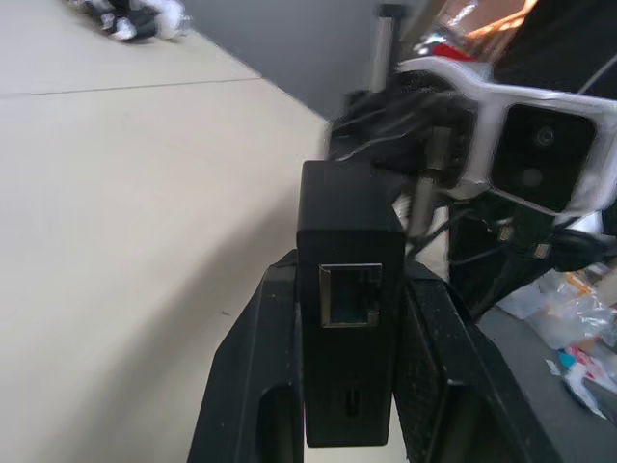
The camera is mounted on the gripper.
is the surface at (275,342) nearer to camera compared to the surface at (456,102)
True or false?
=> true
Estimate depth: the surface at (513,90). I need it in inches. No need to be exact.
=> 6 in
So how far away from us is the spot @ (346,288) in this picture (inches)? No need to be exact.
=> 3 in
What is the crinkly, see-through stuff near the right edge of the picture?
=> It looks like clear plastic bags or wrapping.
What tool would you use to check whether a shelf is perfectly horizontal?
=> A spirit level
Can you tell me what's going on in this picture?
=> A black gripper is holding a dark, block-like object with a metal-rimmed square opening over a pale surface, while blurred equipment with a whitish frame and clear plastic appear to the right.
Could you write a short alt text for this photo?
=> A black gripper holds a dark rectangular object above a pale tabletop, with blurry equipment in the background.
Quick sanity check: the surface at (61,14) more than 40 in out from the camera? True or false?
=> false
